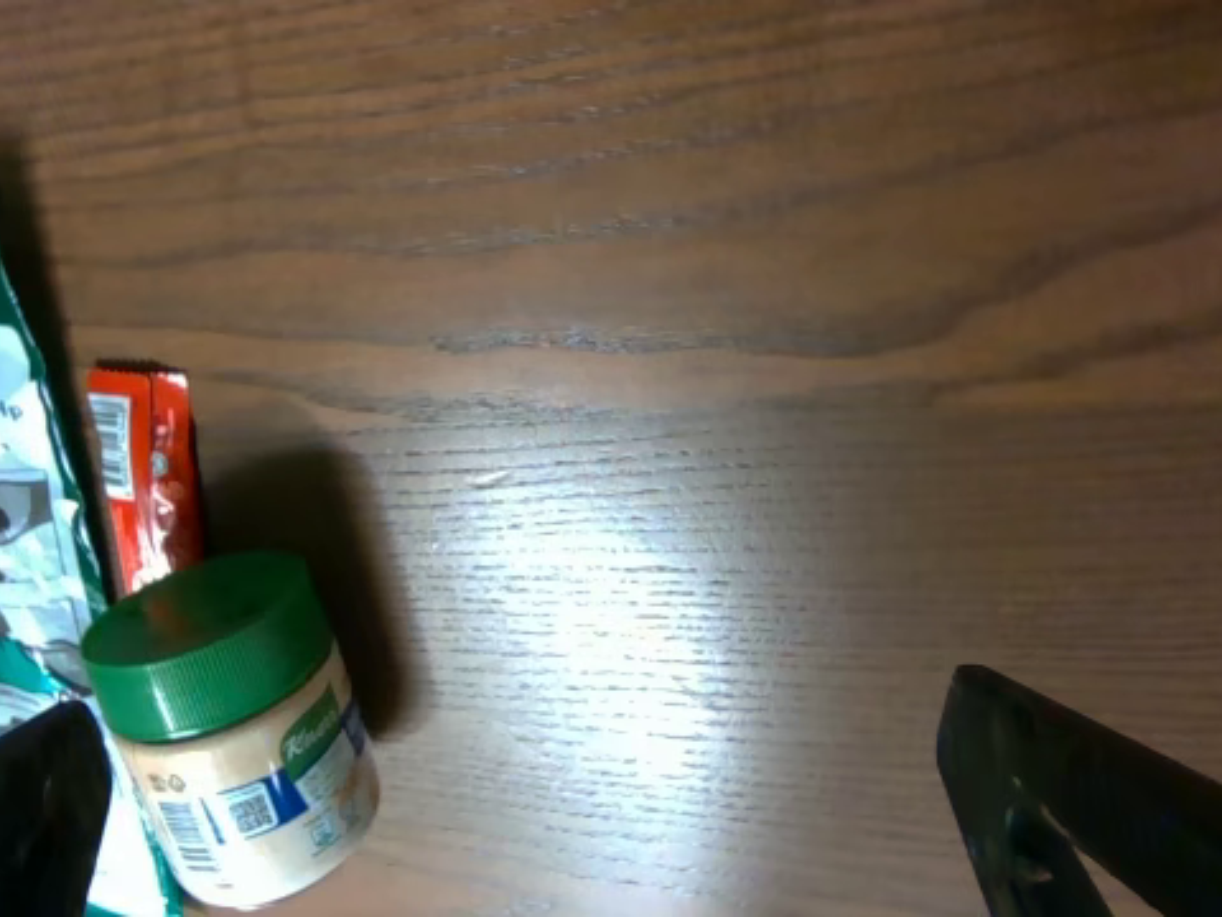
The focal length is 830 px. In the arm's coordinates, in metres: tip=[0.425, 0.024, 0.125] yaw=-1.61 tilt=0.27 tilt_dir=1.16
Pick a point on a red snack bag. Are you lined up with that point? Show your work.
Red snack bag: pixel (138, 396)
Spot straight below the gripper: (631, 427)
Offset right in the picture ≈ -0.149 m
Offset up in the picture ≈ -0.002 m
Picture right, in the arm's axes = (cos(yaw), sin(yaw)) = (cos(-1.61), sin(-1.61)) = (-0.039, -0.999)
Picture up, in the arm's axes = (-sin(yaw), cos(yaw)) = (0.999, -0.039)
Move = offset right × picture right + offset up × picture up = -0.149 × (-0.039, -0.999) + (-0.002) × (0.999, -0.039) = (0.004, 0.149) m
New position = tip + move = (0.425, 0.024) + (0.004, 0.149) = (0.429, 0.173) m
Distance to move = √(0.004² + 0.149²) = 0.149 m
Lined up (within 0.02 m)? 0.149 ≥ 0.02, so no
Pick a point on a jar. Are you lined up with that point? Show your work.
Jar: pixel (212, 653)
Spot straight below the gripper: (631, 427)
Offset right in the picture ≈ -0.098 m
Offset up in the picture ≈ -0.053 m
Picture right, in the arm's axes = (cos(yaw), sin(yaw)) = (cos(-1.61), sin(-1.61)) = (-0.039, -0.999)
Picture up, in the arm's axes = (-sin(yaw), cos(yaw)) = (0.999, -0.039)
Move = offset right × picture right + offset up × picture up = -0.098 × (-0.039, -0.999) + (-0.053) × (0.999, -0.039) = (-0.049, 0.100) m
New position = tip + move = (0.425, 0.024) + (-0.049, 0.100) = (0.376, 0.124) m
Distance to move = √((-0.049)² + 0.100²) = 0.111 m
Lined up (within 0.02 m)? 0.111 ≥ 0.02, so no
